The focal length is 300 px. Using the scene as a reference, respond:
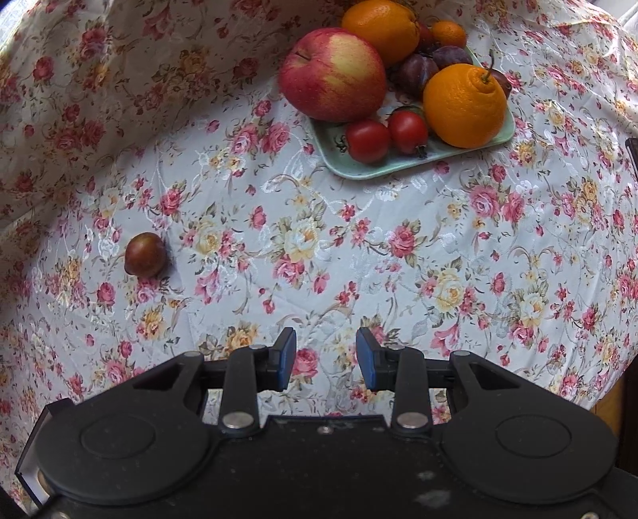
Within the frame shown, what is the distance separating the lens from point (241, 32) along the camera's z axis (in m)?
0.17

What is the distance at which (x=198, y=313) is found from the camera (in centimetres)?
21.2

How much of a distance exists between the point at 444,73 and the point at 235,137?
169mm

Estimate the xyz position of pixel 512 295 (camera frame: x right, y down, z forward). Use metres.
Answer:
(0.148, 0.026, 0.204)

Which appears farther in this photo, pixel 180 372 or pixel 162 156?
pixel 162 156

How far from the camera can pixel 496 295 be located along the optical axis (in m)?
0.20

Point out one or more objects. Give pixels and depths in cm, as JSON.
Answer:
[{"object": "green plate", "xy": [398, 166], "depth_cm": 20.6}, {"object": "apple", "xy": [331, 75], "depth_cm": 15.5}]

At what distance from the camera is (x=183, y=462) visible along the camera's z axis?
4.0 centimetres

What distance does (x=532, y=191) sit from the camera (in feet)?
0.68

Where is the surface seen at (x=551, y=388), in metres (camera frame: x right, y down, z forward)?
(0.204, 0.115, 0.196)

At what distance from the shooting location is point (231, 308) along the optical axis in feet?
0.69

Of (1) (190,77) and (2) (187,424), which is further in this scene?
(1) (190,77)

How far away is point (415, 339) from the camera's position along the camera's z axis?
205mm

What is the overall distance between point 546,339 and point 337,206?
21.2 centimetres

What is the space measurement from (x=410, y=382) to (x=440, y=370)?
0.02 metres

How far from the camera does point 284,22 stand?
0.601 feet

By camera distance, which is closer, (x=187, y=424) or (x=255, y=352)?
(x=187, y=424)

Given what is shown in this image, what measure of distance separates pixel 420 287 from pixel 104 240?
0.28m
